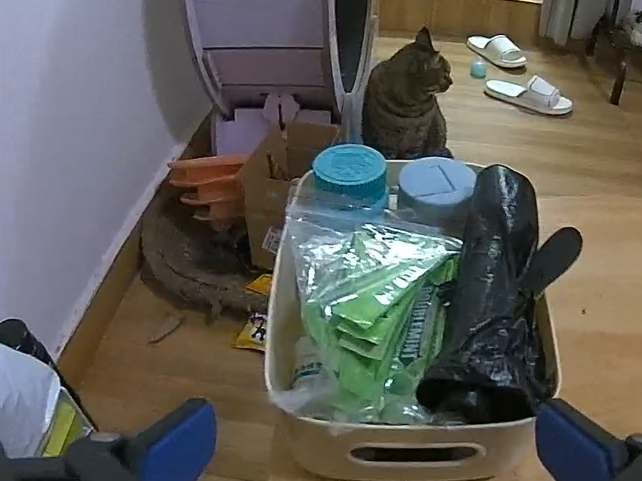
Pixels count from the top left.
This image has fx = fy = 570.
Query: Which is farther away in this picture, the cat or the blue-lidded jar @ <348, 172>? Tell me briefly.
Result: Farther: the cat
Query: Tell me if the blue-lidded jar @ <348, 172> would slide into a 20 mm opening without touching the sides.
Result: no
